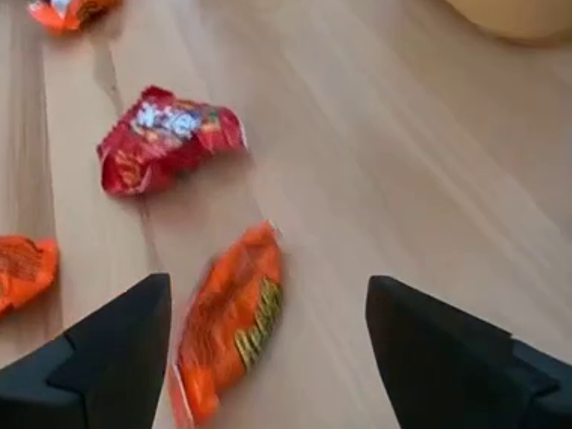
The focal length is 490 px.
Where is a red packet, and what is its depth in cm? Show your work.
Location: (173, 131)
Opposite edges: (101, 163), (221, 106)
Size in pixels = sqrt((221 - 101)^2 + (163 - 106)^2) = 133 px
Physical size: about 6.5 cm
Distance from the camera = focal length * physical size / size in pixels = 490 * 6.5 / 133 = 23.9 cm
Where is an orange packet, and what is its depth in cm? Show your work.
Location: (238, 300)
Opposite edges: (177, 424), (274, 231)
Size in pixels = sqrt((274 - 177)^2 + (424 - 231)^2) = 216 px
Physical size: about 7.8 cm
Distance from the camera = focal length * physical size / size in pixels = 490 * 7.8 / 216 = 17.7 cm
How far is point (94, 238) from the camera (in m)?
0.226
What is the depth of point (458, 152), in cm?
20.0
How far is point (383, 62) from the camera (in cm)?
24.3
